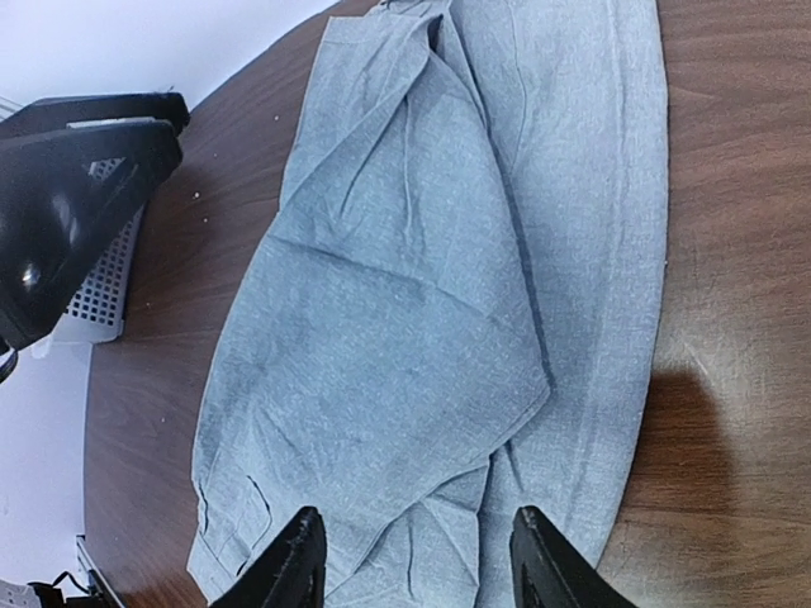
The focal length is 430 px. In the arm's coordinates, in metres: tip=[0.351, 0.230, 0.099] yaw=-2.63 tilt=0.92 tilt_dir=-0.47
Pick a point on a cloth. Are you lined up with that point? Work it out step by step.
Cloth: at (432, 364)
Where the gripper would land, going straight down: (535, 490)
Error right in the picture ≈ -0.040 m
Error up in the picture ≈ 0.055 m
Picture right, in the arm's axes = (cos(yaw), sin(yaw)) = (cos(-2.63), sin(-2.63)) = (-0.872, -0.490)
Picture up, in the arm's axes = (-sin(yaw), cos(yaw)) = (0.490, -0.872)
Move = error right × picture right + error up × picture up = -0.040 × (-0.872, -0.490) + 0.055 × (0.490, -0.872) = (0.062, -0.028) m
Goal = tip + move = (0.351, 0.230) + (0.062, -0.028) = (0.413, 0.202) m
Length of the move = √(0.062² + (-0.028)²) = 0.068 m
Lined up (within 0.02 m)? 0.068 ≥ 0.02, so no
